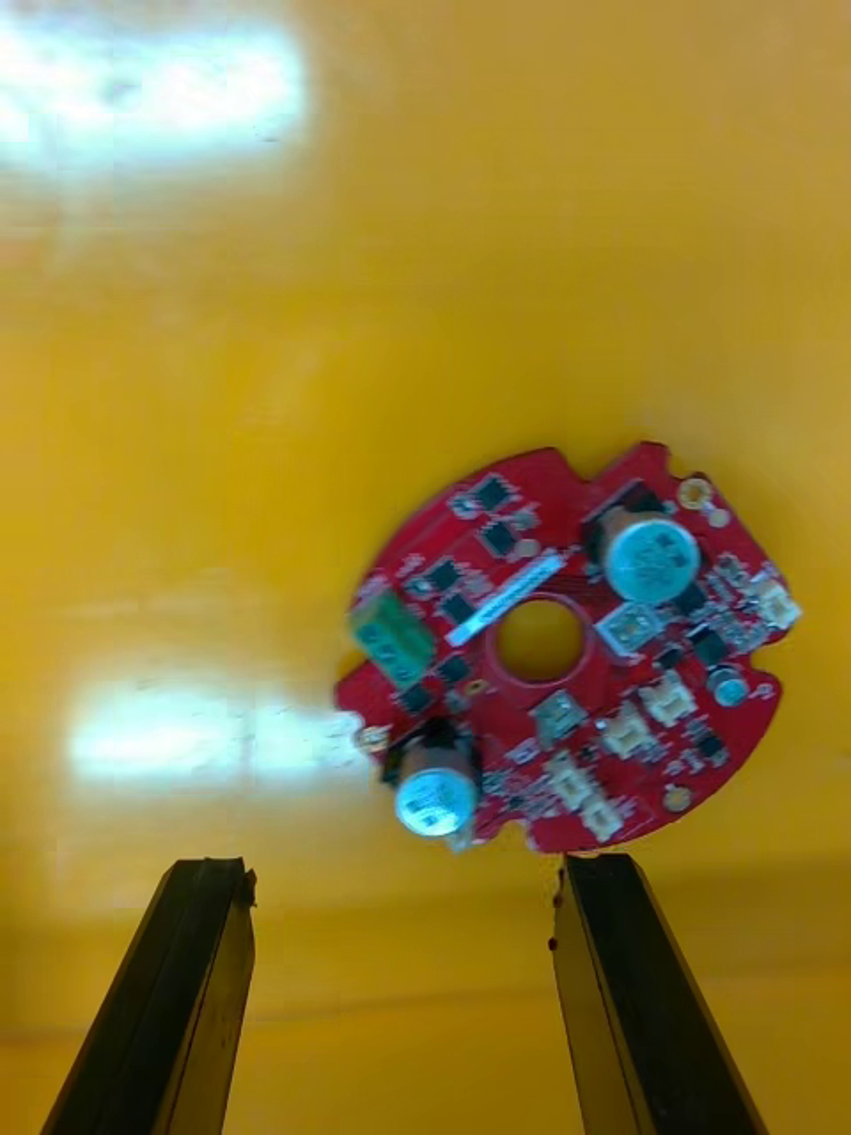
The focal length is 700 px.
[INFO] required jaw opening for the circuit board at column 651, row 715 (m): 0.073
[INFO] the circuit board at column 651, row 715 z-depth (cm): 15.2
